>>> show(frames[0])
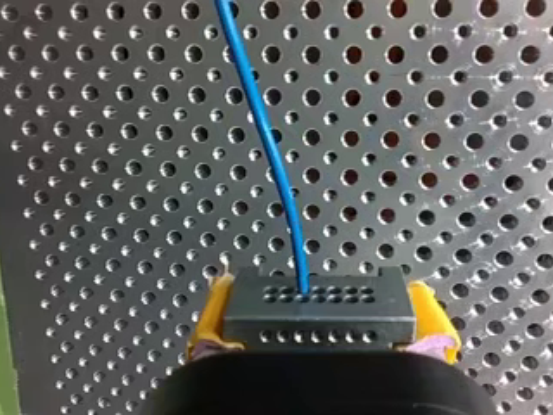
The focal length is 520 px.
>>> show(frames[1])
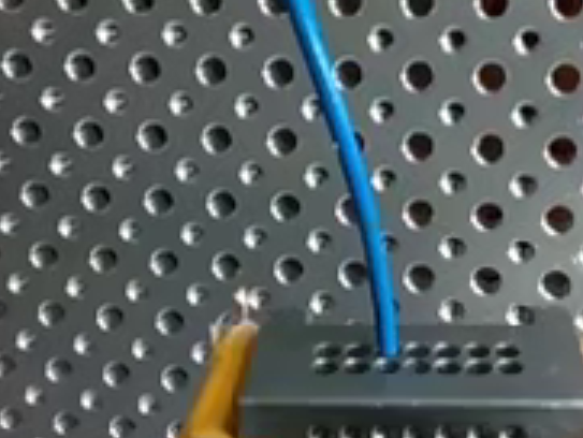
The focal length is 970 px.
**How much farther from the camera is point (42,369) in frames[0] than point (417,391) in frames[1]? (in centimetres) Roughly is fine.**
25 cm

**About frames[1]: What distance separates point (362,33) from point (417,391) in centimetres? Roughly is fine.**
17 cm

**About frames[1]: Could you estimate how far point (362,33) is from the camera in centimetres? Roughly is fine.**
27 cm

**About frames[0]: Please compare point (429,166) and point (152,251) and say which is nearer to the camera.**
Point (429,166)

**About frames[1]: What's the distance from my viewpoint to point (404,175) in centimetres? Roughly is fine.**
28 cm

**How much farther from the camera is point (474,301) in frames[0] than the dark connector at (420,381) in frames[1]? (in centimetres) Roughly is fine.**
16 cm

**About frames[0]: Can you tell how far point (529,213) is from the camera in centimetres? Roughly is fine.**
25 cm

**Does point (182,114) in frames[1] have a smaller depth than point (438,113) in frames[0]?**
No

